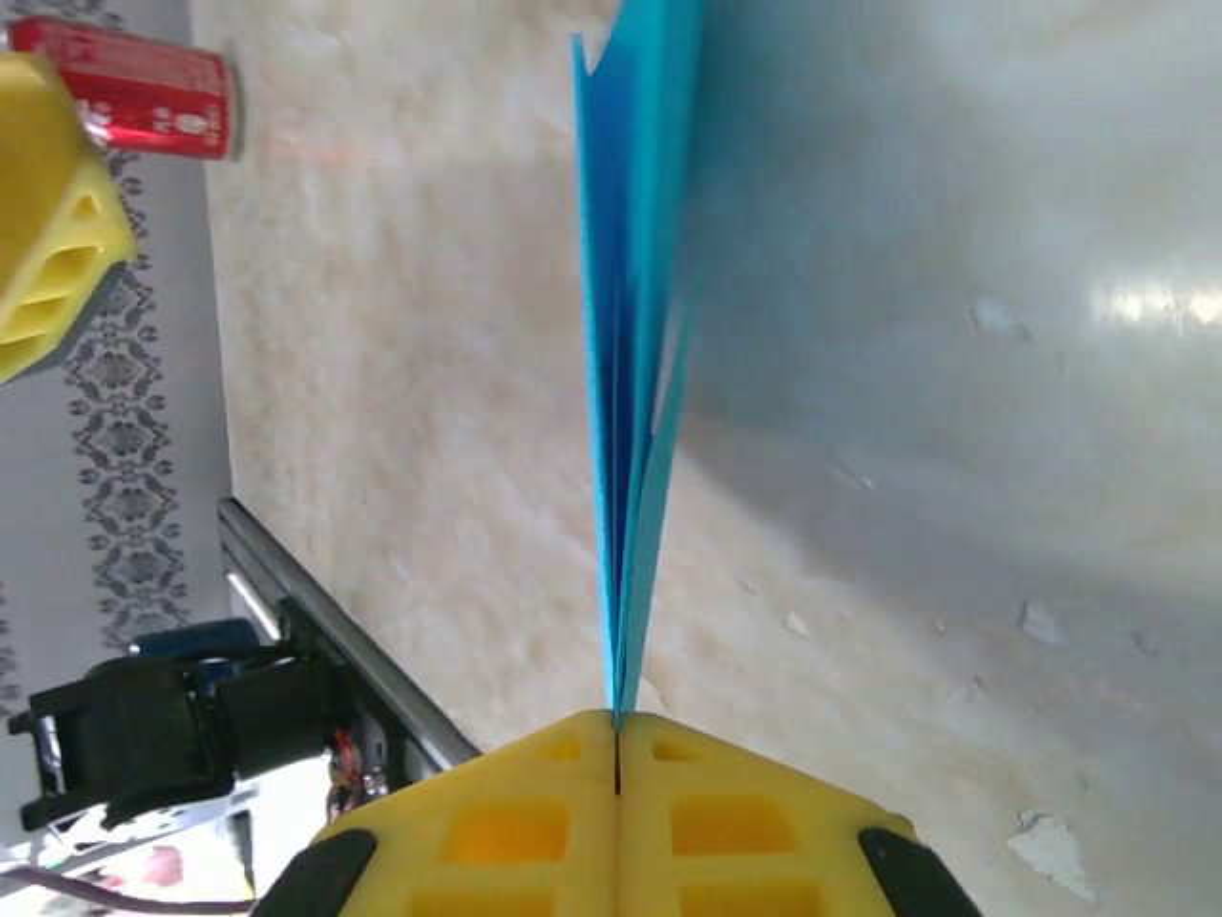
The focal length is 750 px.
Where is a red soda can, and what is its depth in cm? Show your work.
Pixel: (155, 96)
Endpoints: (111, 148), (133, 37)
Size in pixels = sqrt((133 - 111)^2 + (148 - 37)^2) = 113 px
Actual size: about 6.5 cm
Depth = focal length * actual size / size in pixels = 750 * 6.5 / 113 = 43.1 cm
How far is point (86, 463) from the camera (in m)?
0.62
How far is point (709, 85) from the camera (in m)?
0.17
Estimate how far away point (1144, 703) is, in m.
0.12
